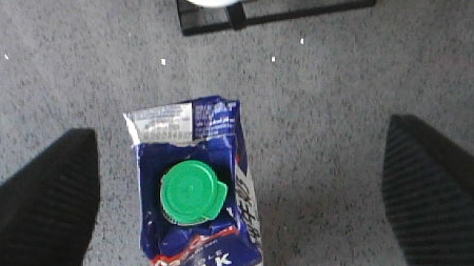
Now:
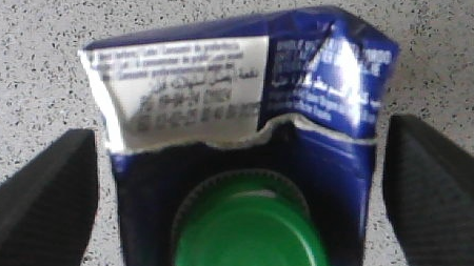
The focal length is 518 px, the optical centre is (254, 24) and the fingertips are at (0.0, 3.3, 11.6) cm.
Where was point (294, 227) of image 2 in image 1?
[204, 169]
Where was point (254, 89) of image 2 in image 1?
[188, 125]
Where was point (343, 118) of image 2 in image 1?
[222, 129]
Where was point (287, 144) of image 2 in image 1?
[204, 150]
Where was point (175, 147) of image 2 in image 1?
[157, 143]
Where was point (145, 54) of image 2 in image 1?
[146, 111]
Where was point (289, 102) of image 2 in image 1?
[204, 133]
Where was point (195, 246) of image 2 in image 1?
[167, 181]
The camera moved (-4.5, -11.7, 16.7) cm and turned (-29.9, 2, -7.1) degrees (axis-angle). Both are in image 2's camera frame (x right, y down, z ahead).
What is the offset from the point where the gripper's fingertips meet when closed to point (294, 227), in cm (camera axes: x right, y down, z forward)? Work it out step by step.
Same point in image 1: (204, 169)
Lens distortion: small
Corrected for the turn = (204, 169) rotated by (29.9, -2, 7.1) degrees = (185, -116)
Disparity in y = -116 - 227 = -343 px
Pixels from centre = -116 - 24 = -140 px
Depth = (focal length * move down - pixels from centre * move ahead) / disparity = (518 * (-11.7) - (-140) * 16.7) / (-343) = (-6060.6 - (-2338)) / (-343) = -3722.6 / (-343) = 10.9 cm
Right of the camera = (x - centre x) * depth / focal length = (294 - 254) * 10.9 / 518 = 0.8 cm
Down from the camera = (y - centre y) * depth / focal length = (227 - 24) * 10.9 / 518 = 4.3 cm
Offset = (right, down, depth) - fingertips = (0.8, 4.3, 10.9) - (0.0, 3.3, 11.6) = (0.8, 1.0, -0.7) cm
Is that point where the fingertips would close? yes
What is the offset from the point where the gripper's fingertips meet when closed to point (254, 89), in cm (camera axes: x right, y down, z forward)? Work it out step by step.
Same point in image 1: (188, 125)
Lens distortion: small
Corrected for the turn = (188, 125) rotated by (29.9, -2, 7.1) degrees = (171, -163)
Disparity in y = -163 - 89 = -252 px
Pixels from centre = -163 - 24 = -187 px
Depth = (focal length * move down - pixels from centre * move ahead) / disparity = (518 * (-11.7) - (-187) * 16.7) / (-252) = (-6060.6 - (-3122.9)) / (-252) = -2937.7 / (-252) = 11.7 cm
Right of the camera = (x - centre x) * depth / focal length = (254 - 254) * 11.7 / 518 = 0.0 cm
Down from the camera = (y - centre y) * depth / focal length = (89 - 24) * 11.7 / 518 = 1.5 cm
Offset = (right, down, depth) - fingertips = (0.0, 1.5, 11.7) - (0.0, 3.3, 11.6) = (0.0, -1.8, 0.1) cm
Is that point where the fingertips would close? maybe
